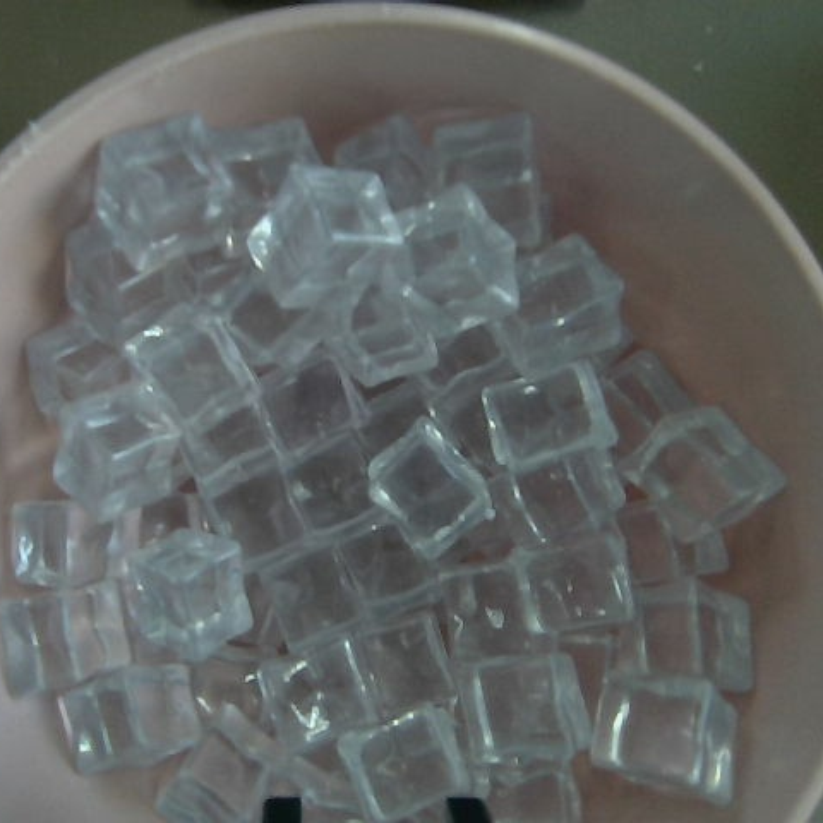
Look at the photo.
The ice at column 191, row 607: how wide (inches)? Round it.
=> My estimate is 1 inch.
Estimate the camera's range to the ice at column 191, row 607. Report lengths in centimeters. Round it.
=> Depth: 19 centimeters.
